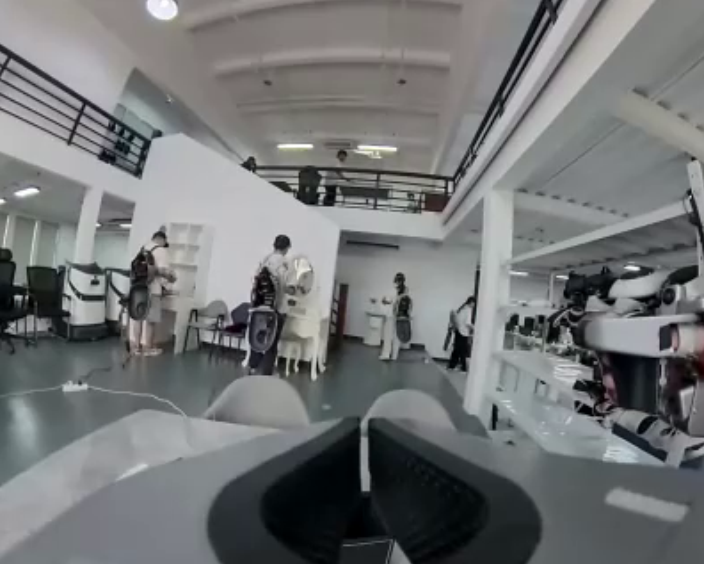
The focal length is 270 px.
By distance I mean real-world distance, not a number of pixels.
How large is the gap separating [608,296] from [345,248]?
4.944 metres

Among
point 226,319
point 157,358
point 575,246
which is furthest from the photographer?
point 226,319

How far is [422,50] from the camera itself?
14.733 feet

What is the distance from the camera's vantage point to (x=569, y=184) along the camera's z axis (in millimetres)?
2504

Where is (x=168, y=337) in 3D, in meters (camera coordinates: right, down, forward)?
(-2.858, 0.840, 3.679)

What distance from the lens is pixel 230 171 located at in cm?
405.2

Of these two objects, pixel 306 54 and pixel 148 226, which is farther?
pixel 306 54

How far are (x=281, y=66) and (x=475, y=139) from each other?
16.022ft

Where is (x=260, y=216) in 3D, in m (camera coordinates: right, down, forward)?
(-1.407, -1.013, 3.969)

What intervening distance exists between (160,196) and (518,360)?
5.678 meters

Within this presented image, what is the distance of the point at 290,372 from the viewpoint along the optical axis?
344.4cm

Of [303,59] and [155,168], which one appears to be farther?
[303,59]

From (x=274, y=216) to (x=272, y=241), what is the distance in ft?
1.271

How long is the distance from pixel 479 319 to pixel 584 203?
92.16 inches

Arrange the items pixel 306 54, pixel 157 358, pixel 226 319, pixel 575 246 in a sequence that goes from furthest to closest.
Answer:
pixel 306 54, pixel 226 319, pixel 157 358, pixel 575 246

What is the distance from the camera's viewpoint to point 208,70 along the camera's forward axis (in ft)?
17.212

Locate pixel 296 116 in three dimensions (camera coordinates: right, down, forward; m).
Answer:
(-1.663, -4.847, 7.111)

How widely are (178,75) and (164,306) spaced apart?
16.767 ft

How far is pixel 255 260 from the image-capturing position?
3.932m

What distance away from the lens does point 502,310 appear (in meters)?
2.394

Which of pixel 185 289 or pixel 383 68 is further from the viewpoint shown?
pixel 383 68

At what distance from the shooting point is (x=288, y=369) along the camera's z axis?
3.426 m

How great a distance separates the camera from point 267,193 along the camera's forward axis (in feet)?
13.091
